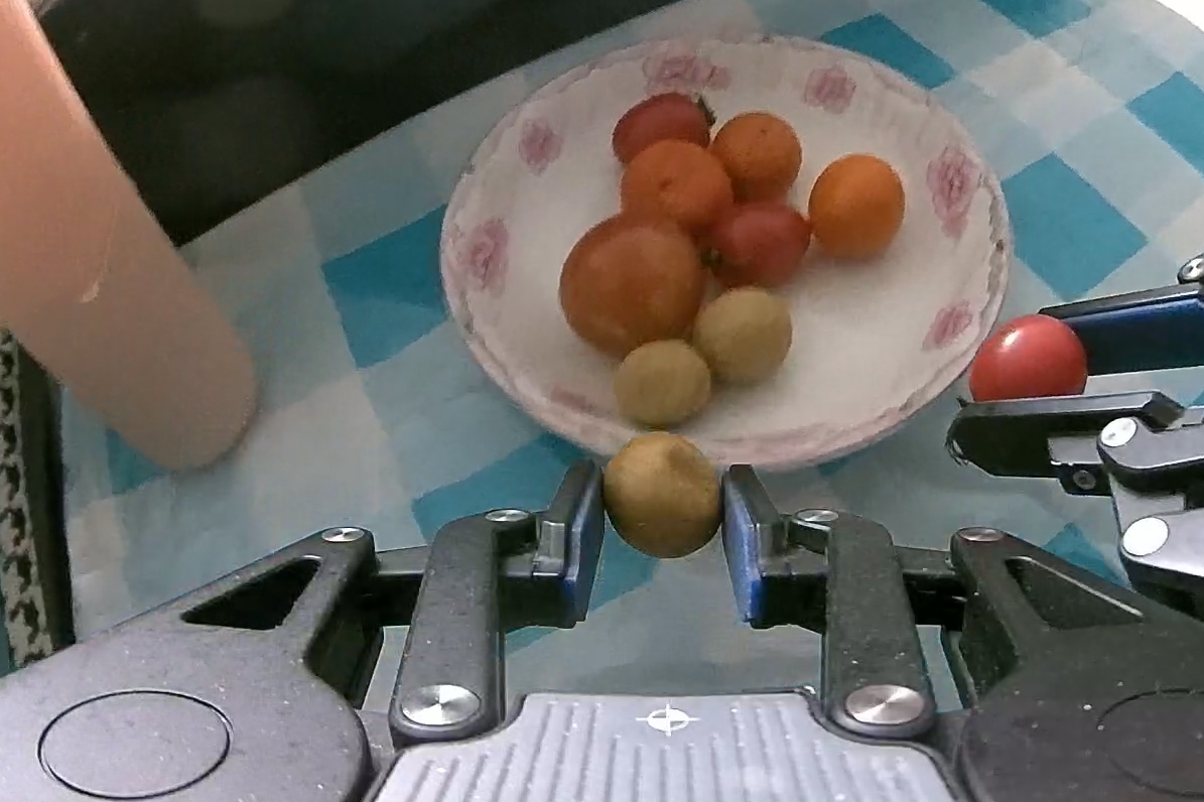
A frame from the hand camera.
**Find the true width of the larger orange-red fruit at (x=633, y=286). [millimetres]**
41 mm

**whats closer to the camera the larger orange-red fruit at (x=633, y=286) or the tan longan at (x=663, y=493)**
the tan longan

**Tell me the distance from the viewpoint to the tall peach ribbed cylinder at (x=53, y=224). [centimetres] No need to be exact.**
14 cm

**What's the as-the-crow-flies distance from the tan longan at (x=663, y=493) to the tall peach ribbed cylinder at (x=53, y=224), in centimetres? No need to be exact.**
16 cm

